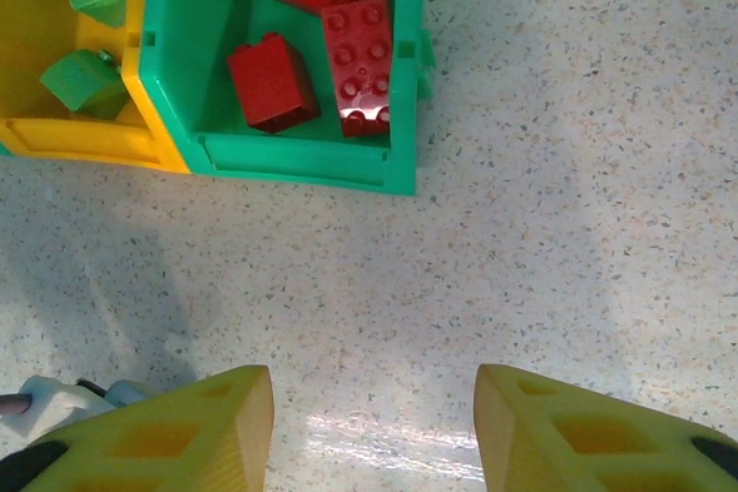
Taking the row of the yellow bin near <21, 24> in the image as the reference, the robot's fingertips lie below it.
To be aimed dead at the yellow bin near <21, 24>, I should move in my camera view up.
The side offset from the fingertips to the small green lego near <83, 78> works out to 6.4 in left.
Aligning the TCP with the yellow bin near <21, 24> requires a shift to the left.
